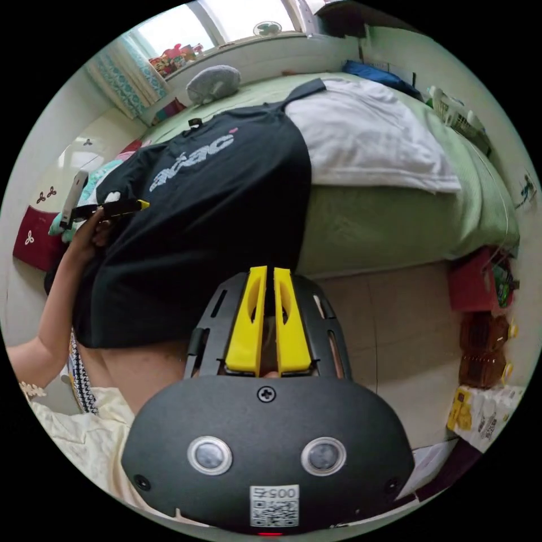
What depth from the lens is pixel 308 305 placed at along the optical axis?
0.085m

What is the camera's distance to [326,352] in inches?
2.49

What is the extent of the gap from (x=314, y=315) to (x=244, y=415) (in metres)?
0.057

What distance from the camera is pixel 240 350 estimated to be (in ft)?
0.212

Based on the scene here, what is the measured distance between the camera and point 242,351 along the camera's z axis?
64 millimetres

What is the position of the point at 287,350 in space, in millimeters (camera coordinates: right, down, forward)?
(8, 34, 65)

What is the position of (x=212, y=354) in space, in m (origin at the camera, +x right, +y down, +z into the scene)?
(-0.026, 0.035, 0.062)

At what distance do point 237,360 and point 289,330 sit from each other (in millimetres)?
28

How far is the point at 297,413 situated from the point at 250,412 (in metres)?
0.015

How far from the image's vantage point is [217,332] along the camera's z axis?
0.233 feet

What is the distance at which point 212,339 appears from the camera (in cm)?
6.8

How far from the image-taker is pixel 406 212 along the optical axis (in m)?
0.210

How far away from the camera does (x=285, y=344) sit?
0.068 meters

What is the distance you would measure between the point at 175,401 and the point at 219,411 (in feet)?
0.056

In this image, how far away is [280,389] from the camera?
45 mm

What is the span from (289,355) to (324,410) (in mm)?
28

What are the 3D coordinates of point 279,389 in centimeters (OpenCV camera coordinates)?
(0.3, 3.9, 4.6)
